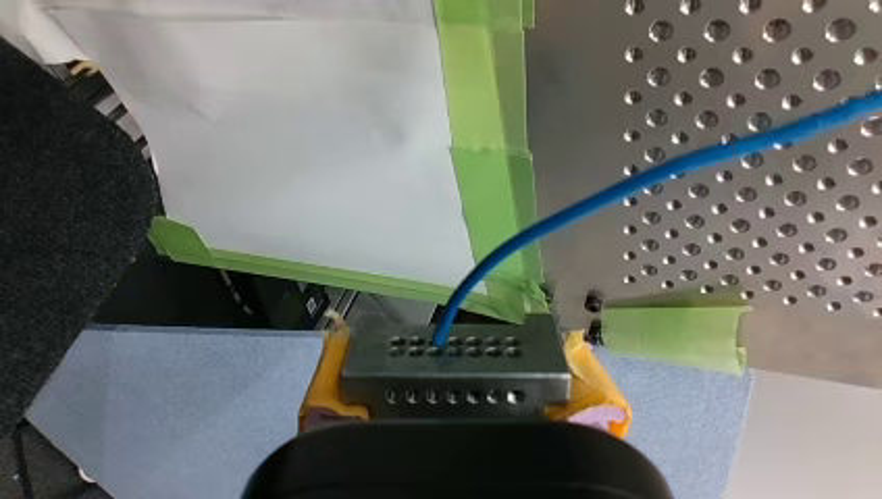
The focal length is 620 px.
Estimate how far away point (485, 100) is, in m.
0.297
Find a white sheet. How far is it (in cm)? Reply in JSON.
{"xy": [290, 109], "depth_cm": 35.9}
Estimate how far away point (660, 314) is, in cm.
36.6
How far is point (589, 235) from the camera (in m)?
0.343
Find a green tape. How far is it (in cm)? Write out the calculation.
Position in the image: (687, 337)
Edges: (604, 339), (737, 339)
Size in pixels = 737 − 604 = 133 px
True size ≈ 7.5 cm
Depth = focal length × true size ÷ size in pixels = 620 × 7.5 ÷ 133 = 35.0 cm
